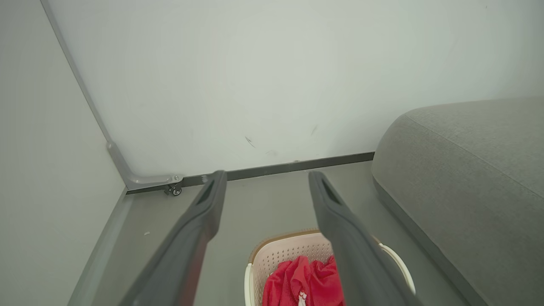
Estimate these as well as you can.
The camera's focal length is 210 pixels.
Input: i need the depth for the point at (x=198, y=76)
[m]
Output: 0.682 metres
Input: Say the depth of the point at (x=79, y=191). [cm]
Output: 54.9 centimetres
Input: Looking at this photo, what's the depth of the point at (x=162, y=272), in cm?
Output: 5.9 centimetres
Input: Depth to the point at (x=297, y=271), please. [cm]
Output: 41.6 centimetres
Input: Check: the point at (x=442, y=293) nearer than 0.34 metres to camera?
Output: Nope
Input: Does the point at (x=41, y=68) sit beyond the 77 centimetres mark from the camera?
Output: Nope
